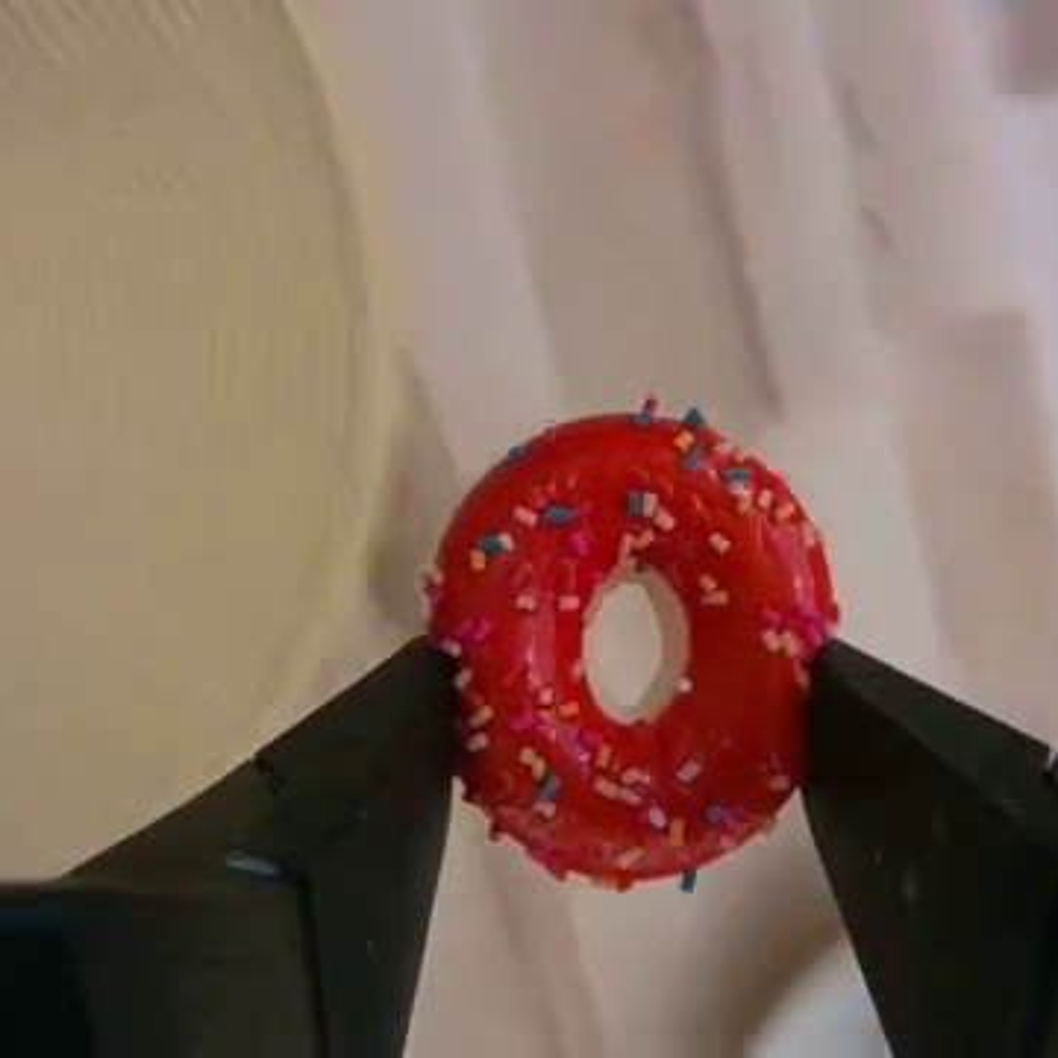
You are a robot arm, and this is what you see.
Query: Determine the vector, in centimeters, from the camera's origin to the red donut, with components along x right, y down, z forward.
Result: (0.8, -0.3, 9.9)
